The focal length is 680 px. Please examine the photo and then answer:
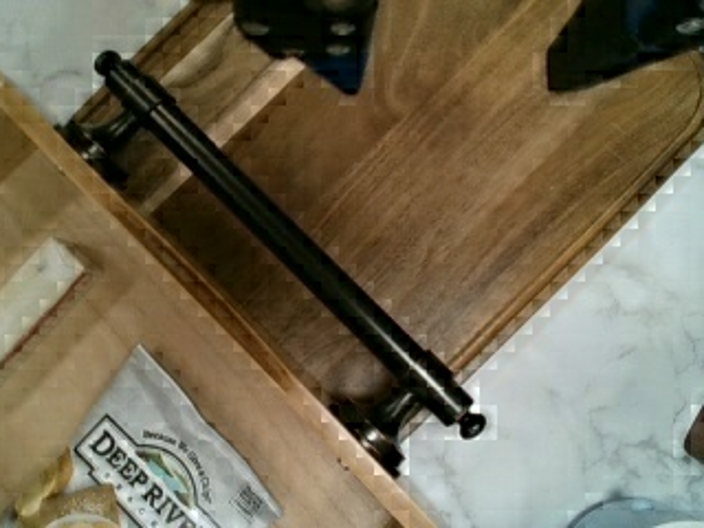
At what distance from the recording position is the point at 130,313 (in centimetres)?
41.9

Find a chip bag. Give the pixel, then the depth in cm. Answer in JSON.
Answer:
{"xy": [166, 467], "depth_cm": 38.3}

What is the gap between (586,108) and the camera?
0.454 metres

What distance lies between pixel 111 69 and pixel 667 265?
37.0 cm

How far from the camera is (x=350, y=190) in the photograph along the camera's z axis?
45.1 centimetres

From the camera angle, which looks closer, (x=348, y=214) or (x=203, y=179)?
(x=203, y=179)

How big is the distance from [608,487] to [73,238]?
1.222 feet

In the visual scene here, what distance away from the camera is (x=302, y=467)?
40.9 cm

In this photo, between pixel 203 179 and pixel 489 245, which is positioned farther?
pixel 489 245

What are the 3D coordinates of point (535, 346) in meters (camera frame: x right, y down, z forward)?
(0.119, 0.054, 0.449)

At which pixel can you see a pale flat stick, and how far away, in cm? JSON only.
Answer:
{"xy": [1, 324], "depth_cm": 38.6}

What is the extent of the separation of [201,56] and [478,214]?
0.216 m

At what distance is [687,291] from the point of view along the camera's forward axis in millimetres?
451

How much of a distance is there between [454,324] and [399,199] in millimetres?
89

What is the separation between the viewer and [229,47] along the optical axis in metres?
0.460

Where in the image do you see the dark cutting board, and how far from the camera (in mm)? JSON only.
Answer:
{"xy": [507, 188], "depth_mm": 449}

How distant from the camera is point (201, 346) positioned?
1.368 ft

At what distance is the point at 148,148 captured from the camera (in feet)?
1.459

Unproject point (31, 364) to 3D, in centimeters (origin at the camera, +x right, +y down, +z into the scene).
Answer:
(-19.9, 6.2, 41.6)

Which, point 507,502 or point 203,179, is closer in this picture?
point 203,179
